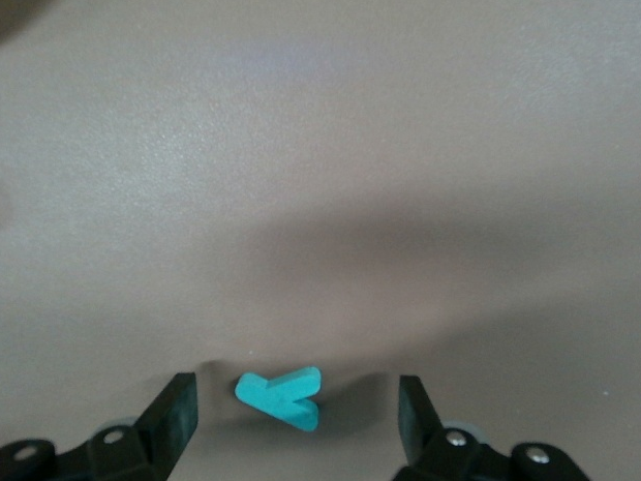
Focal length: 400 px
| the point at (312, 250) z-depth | 6.2 inches |
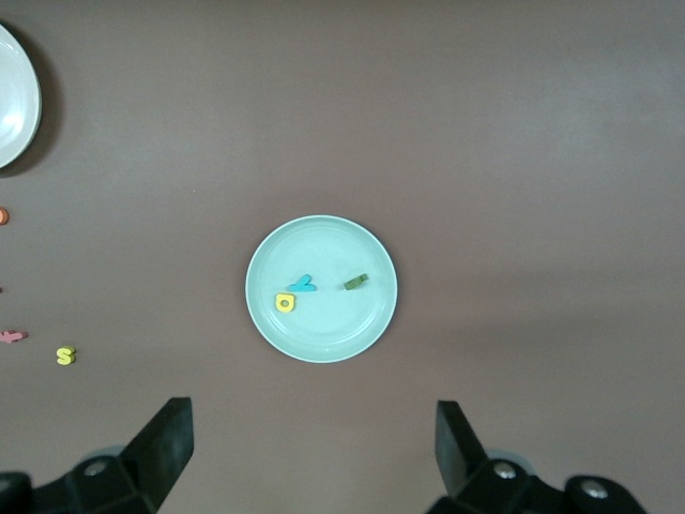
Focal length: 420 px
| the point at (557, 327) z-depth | 22.7 inches |
